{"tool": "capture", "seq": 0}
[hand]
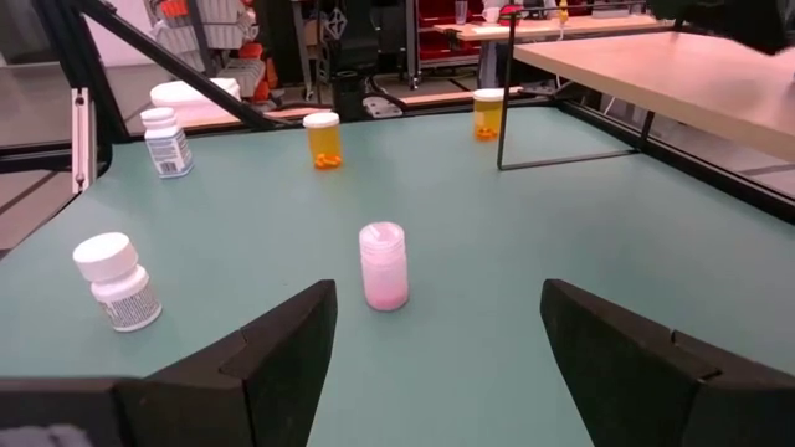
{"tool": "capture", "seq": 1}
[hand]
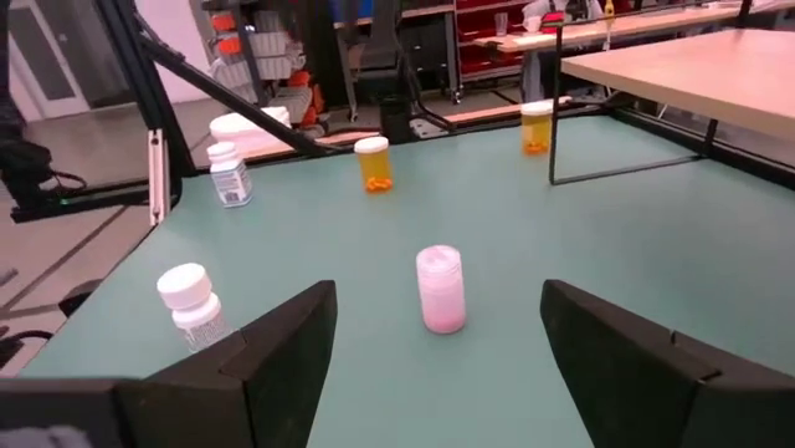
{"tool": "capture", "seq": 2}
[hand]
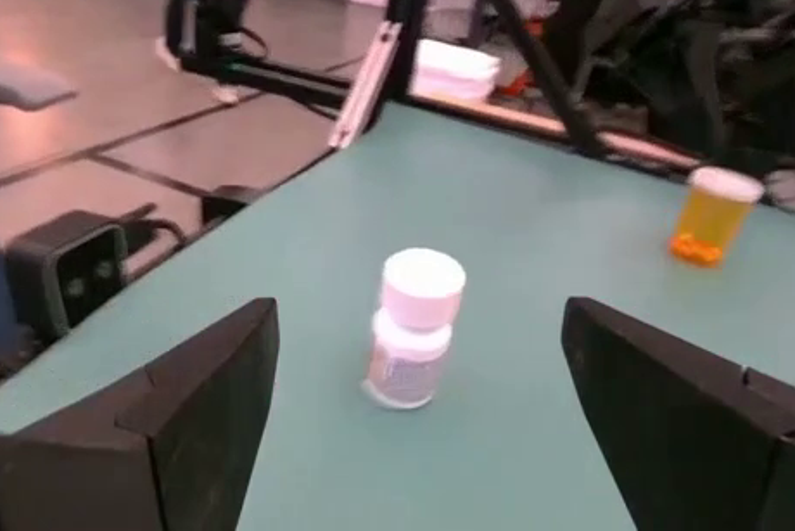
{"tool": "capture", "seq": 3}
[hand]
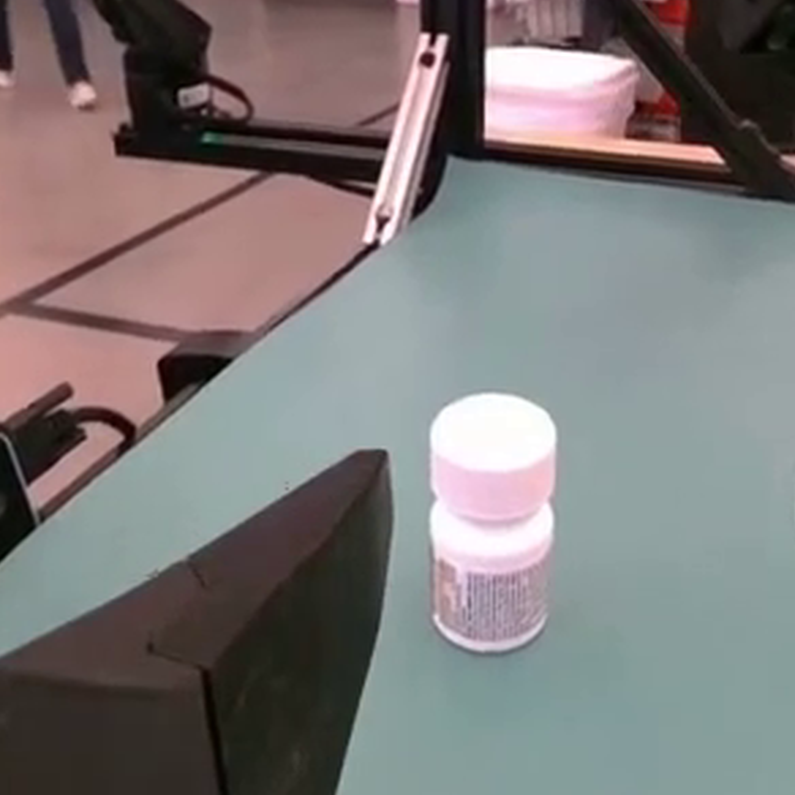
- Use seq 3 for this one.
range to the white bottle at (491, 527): 234 millimetres
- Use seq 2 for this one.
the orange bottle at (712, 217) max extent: 75 millimetres
